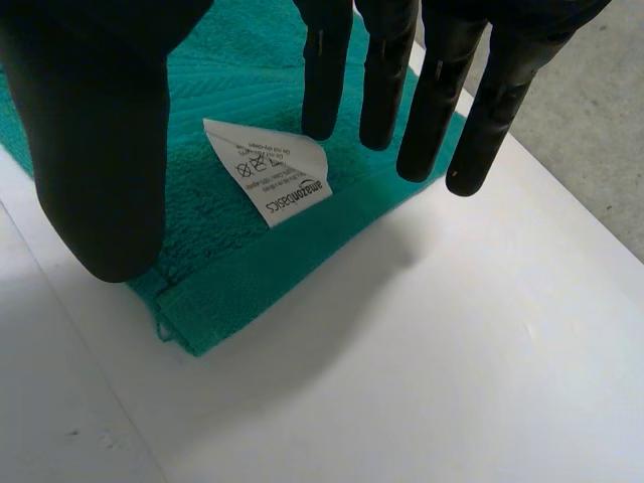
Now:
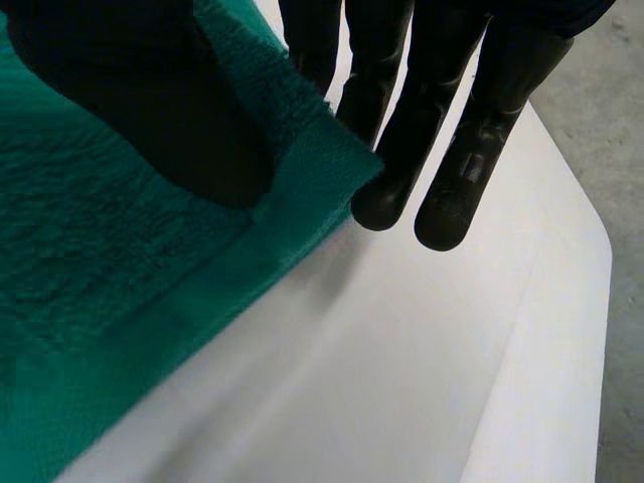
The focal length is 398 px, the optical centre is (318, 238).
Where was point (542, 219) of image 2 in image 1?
out of view
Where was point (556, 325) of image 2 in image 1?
out of view
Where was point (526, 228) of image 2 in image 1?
out of view
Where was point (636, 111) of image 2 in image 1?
out of view
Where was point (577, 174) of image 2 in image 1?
out of view
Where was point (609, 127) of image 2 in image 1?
out of view
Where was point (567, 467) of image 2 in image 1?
out of view
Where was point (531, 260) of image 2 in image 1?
out of view
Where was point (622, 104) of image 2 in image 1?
out of view
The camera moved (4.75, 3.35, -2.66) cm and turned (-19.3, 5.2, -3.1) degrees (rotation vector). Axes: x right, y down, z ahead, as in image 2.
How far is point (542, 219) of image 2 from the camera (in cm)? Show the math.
Same point in image 1: out of view, so can't triangulate
Estimated depth: about 38.2 cm
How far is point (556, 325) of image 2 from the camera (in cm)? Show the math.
Same point in image 1: out of view, so can't triangulate
Estimated depth: about 32.9 cm
